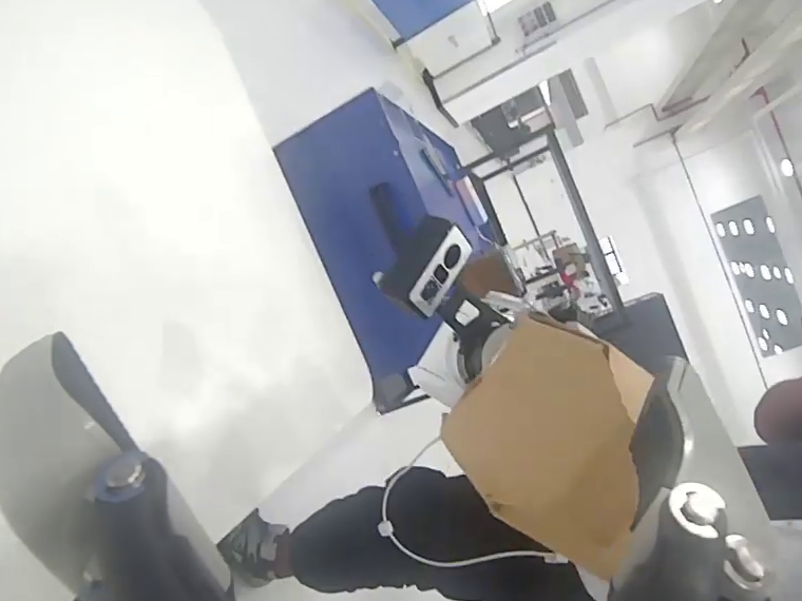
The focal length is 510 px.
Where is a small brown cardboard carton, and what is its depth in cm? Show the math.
Location: (542, 426)
Edges: (512, 525), (616, 350)
Span in pixels = sqrt((616 - 512)^2 + (525 - 350)^2) = 204 px
Physical span: about 8.1 cm
Distance = focal length * physical span / span in pixels = 510 * 8.1 / 204 = 20.2 cm
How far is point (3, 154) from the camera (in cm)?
32.9
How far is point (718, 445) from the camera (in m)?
0.101
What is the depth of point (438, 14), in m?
4.945
